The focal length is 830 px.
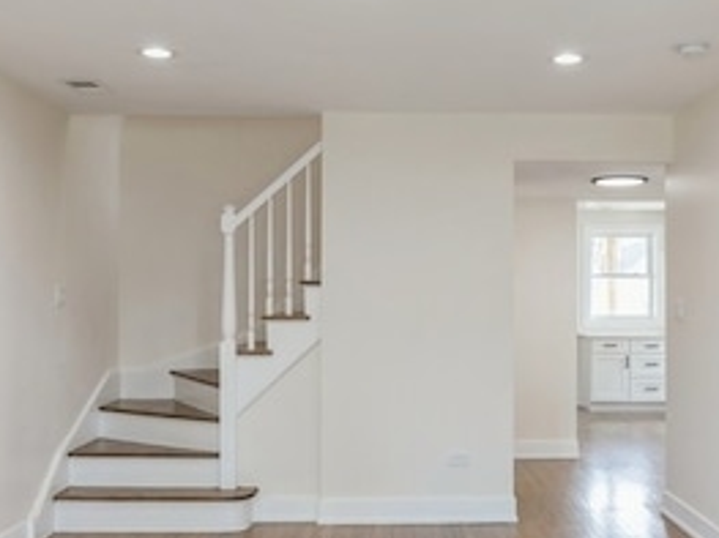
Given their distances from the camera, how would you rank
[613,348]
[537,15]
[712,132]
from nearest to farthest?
[537,15], [712,132], [613,348]

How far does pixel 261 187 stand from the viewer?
6124mm

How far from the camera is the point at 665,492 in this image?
494 cm

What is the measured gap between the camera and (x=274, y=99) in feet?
15.1

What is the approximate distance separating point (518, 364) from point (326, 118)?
10.2ft

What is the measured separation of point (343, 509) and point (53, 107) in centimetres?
280

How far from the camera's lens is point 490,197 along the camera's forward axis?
16.0ft

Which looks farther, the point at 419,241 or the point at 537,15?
the point at 419,241

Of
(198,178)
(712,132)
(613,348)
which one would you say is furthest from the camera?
(613,348)

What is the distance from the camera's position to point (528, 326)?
277 inches

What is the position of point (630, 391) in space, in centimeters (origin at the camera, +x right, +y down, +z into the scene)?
(322, 147, 959)

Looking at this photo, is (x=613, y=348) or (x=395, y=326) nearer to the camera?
(x=395, y=326)

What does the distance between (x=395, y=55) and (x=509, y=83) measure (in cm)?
74

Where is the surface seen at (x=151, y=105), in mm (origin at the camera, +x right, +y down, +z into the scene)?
(-1138, -902, 4776)

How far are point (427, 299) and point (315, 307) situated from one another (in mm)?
664

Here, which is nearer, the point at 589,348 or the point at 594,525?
the point at 594,525

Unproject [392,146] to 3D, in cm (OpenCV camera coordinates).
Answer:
(21, -71, 490)

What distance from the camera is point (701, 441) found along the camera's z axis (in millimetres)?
4346

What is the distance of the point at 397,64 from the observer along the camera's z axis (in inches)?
153

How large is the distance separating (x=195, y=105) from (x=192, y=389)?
1918 mm

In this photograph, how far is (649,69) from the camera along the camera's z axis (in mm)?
3914

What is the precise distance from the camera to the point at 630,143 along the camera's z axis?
4.87m

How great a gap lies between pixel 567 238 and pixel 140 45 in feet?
14.6
